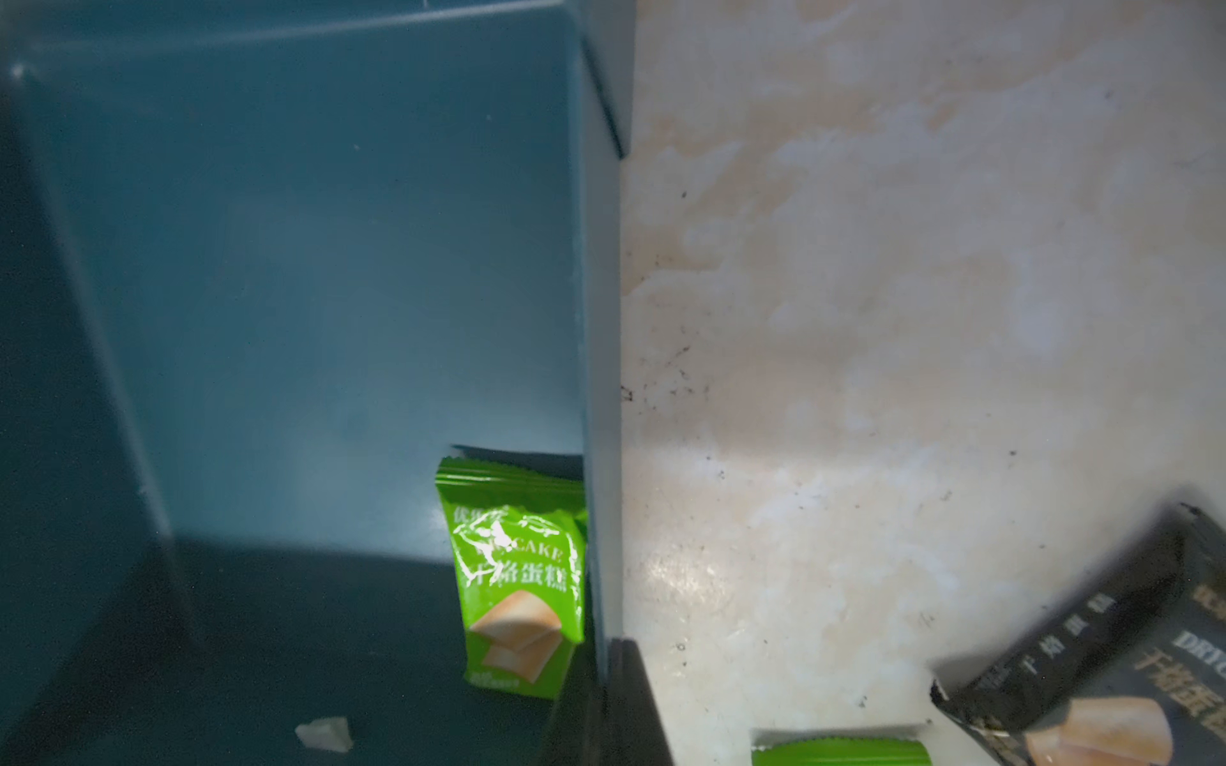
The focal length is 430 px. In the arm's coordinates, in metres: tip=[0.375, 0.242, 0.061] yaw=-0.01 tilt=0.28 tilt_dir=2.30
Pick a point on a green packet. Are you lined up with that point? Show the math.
Green packet: at (517, 514)
Spot straight below the gripper: (650, 526)
Gap right in the picture ≈ -0.035 m
Gap up in the picture ≈ 0.013 m
Picture right, in the arm's axes = (cos(yaw), sin(yaw)) = (cos(-0.01), sin(-0.01)) = (1.000, -0.010)
Picture up, in the arm's axes = (-sin(yaw), cos(yaw)) = (0.010, 1.000)
Move = gap right × picture right + gap up × picture up = -0.035 × (1.000, -0.010) + 0.013 × (0.010, 1.000) = (-0.035, 0.013) m
Target = tip + move = (0.375, 0.242) + (-0.035, 0.013) = (0.340, 0.255) m
Distance to move = √((-0.035)² + 0.013²) = 0.037 m
Lined up (within 0.02 m)? 0.037 ≥ 0.02, so no
